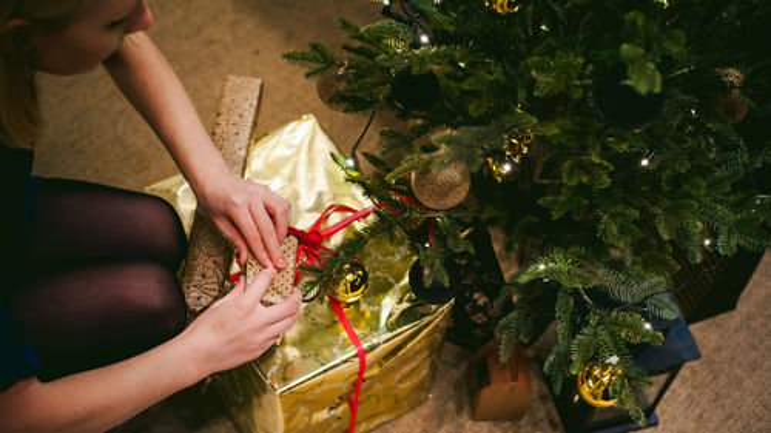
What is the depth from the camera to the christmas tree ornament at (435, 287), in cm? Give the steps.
Edge pixels: (408, 279), (457, 279)
True size across the line of sight ≈ 8.7 cm
Size in the image = 457 − 408 = 49 px
Focal length ≈ 520 px
Depth = focal length × true size ÷ size in the image = 520 × 8.7 ÷ 49 = 92.3 cm
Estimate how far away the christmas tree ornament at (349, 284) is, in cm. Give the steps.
Edge pixels: (365, 266), (337, 300)
True size across the line of sight ≈ 7.9 cm
Size in the image = √((365 − 337)² + (300 − 266)²) = 44 px
Depth = focal length × true size ÷ size in the image = 520 × 7.9 ÷ 44 = 93.4 cm
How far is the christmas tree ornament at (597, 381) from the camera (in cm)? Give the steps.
Edge pixels: (597, 361), (597, 407)
True size across the line of sight ≈ 8.2 cm
Size in the image = 407 − 361 = 46 px
Depth = focal length × true size ÷ size in the image = 520 × 8.2 ÷ 46 = 92.7 cm
